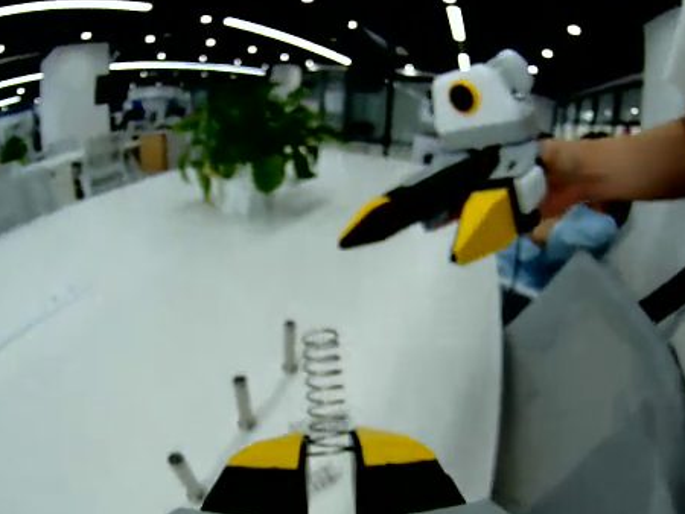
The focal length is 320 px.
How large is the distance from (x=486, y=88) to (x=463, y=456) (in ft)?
0.966

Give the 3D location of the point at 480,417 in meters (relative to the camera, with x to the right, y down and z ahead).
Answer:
(0.138, 0.153, 0.267)

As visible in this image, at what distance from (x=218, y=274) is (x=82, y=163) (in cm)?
275.5

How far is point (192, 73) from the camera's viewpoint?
4868 millimetres

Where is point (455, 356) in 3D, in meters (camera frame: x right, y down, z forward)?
(0.134, 0.114, 0.348)

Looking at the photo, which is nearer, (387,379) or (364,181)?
(387,379)

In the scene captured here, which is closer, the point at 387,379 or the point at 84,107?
the point at 387,379

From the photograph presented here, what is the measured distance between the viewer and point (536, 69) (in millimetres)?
4214

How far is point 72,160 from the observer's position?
1.933 m

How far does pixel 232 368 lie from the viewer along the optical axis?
0.979 ft

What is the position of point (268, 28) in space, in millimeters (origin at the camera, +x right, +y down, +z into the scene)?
(-1156, -3910, 4359)

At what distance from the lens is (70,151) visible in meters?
2.310

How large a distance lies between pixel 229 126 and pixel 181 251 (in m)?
0.277

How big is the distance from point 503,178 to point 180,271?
0.456 metres

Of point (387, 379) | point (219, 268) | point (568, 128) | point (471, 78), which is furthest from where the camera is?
point (568, 128)

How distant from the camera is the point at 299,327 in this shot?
0.372 metres

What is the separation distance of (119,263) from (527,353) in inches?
24.71

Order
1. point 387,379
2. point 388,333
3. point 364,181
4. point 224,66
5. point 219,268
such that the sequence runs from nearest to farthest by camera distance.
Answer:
1. point 387,379
2. point 388,333
3. point 219,268
4. point 364,181
5. point 224,66

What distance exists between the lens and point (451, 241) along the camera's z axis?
686mm

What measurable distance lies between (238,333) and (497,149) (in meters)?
0.319

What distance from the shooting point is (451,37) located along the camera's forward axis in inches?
162.19

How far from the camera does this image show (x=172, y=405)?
24.3 cm

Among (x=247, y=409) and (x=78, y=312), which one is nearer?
(x=247, y=409)
